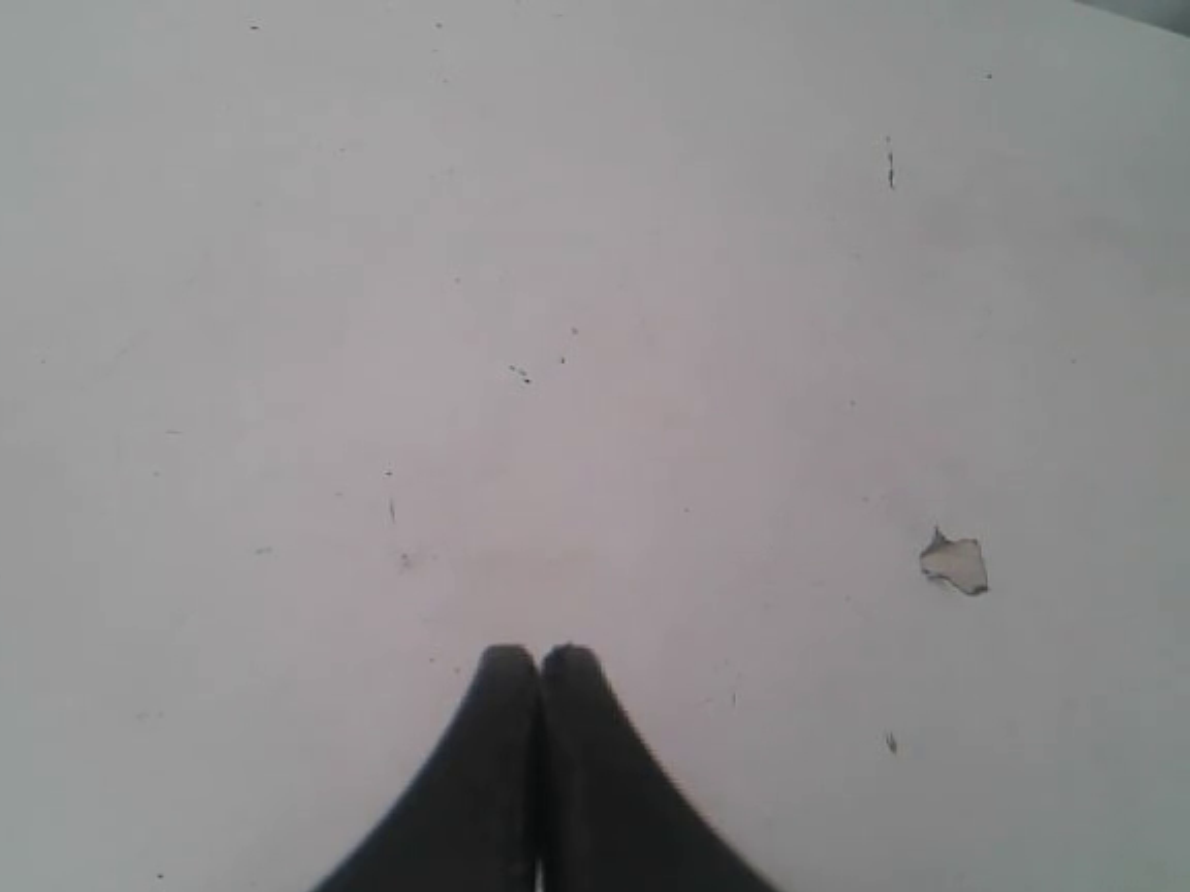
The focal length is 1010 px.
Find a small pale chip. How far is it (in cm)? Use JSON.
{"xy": [953, 562], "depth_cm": 30.8}
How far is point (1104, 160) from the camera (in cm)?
49.9
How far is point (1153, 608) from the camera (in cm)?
31.2
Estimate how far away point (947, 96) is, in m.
0.511
